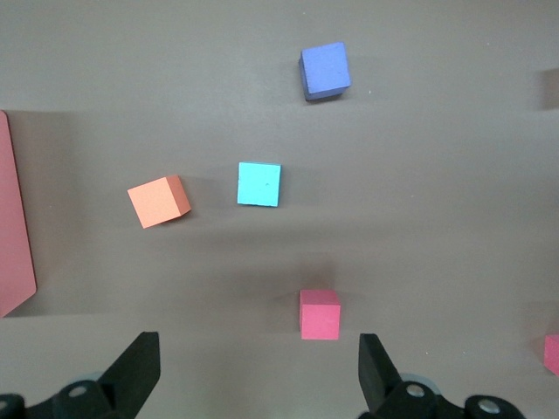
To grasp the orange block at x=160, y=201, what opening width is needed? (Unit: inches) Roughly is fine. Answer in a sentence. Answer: The real-world width of the orange block at x=160, y=201 is close to 3 in.
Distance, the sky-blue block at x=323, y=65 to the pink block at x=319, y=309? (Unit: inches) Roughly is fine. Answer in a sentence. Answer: The vector from the sky-blue block at x=323, y=65 to the pink block at x=319, y=309 has a length of 14 in.
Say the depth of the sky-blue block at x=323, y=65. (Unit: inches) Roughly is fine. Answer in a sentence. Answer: The sky-blue block at x=323, y=65 sits 18 in from the camera.
